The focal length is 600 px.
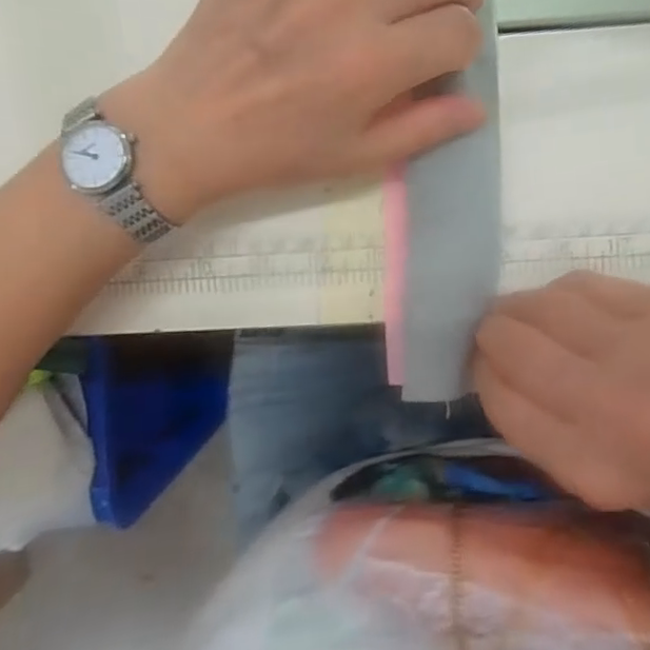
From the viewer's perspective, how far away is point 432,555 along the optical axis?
0.223m

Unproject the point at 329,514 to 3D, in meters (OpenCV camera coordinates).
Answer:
(0.004, 0.071, 0.252)

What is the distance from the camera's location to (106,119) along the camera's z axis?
20.6 centimetres

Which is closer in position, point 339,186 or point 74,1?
point 339,186

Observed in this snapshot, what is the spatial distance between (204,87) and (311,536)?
0.542 feet

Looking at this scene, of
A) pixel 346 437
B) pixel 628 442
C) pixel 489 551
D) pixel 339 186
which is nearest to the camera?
pixel 628 442

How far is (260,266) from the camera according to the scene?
0.271 m

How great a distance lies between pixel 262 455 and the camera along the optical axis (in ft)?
1.511

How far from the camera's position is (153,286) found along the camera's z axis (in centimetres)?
28.0

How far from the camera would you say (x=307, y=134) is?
0.649 feet

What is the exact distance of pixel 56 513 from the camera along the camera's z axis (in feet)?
1.961

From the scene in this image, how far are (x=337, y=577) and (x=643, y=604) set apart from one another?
3.90 inches

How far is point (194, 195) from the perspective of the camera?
0.216 metres

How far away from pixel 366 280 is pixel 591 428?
0.114m

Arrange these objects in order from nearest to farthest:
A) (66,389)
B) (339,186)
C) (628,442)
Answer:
(628,442) → (339,186) → (66,389)

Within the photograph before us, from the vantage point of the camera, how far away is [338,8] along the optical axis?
173mm

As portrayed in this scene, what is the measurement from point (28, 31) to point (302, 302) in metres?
0.367

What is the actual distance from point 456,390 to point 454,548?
0.056m

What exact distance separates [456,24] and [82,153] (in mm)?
132

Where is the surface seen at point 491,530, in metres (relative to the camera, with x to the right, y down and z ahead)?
(0.063, 0.073, 0.232)

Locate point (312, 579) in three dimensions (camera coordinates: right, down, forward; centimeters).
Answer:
(-0.2, 8.3, 22.2)

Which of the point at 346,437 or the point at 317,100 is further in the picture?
the point at 346,437

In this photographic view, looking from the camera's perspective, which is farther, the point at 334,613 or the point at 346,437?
the point at 346,437
